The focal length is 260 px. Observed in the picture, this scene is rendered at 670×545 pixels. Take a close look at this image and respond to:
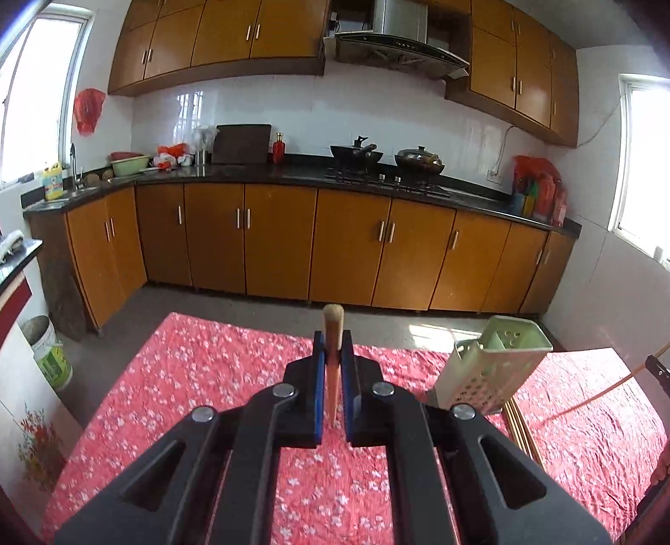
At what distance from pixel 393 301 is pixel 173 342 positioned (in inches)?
53.84

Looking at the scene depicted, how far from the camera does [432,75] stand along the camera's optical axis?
1337 millimetres

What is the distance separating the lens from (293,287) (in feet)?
5.003

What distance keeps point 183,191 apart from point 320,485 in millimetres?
1490

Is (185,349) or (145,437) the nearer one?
(145,437)

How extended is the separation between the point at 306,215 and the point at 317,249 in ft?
0.649

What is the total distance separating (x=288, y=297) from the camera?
5.112ft

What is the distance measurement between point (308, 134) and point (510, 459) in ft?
6.225

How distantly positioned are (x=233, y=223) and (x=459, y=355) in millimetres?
1314

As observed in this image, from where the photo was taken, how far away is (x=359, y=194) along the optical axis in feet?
4.193

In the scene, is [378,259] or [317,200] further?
[378,259]

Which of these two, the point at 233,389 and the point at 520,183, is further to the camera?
the point at 520,183

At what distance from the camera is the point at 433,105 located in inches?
59.85

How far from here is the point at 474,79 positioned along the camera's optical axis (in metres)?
1.112

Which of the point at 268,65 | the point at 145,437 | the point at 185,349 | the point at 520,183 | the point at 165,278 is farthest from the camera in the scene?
the point at 520,183

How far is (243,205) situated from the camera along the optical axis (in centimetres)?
128.7

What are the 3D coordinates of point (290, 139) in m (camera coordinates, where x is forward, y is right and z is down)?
(1.646, -0.306, -0.929)

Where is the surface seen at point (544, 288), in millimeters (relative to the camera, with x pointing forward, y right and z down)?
(1544, 1625, 120)

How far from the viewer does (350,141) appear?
1660 millimetres

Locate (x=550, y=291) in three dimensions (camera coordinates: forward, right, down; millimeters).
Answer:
(1560, 1718, 147)

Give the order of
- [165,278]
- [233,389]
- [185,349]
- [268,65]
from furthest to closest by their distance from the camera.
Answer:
[165,278] > [268,65] > [185,349] > [233,389]

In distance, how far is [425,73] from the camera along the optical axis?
134.6 cm

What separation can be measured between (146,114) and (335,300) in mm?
2192
